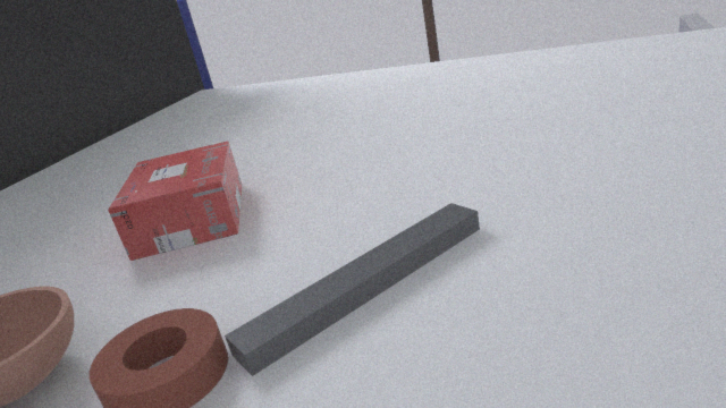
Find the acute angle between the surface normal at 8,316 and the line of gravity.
69°

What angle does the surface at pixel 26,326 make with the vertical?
39°

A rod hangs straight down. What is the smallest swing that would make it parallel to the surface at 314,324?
0°

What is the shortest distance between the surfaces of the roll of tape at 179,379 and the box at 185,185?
116 mm

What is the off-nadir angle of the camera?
65°

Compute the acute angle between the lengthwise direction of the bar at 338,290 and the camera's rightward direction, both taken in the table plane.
39°

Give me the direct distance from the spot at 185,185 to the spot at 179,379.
188 mm

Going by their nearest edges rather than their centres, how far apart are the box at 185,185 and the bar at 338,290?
128 mm

